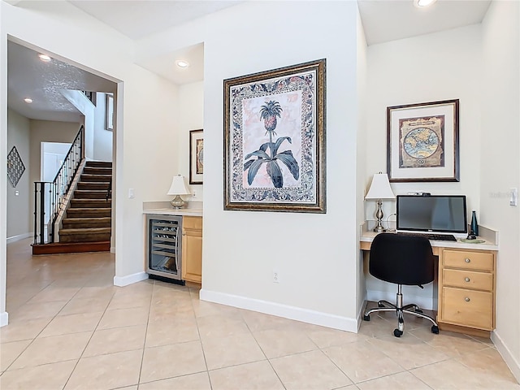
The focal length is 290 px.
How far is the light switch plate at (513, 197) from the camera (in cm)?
197.2
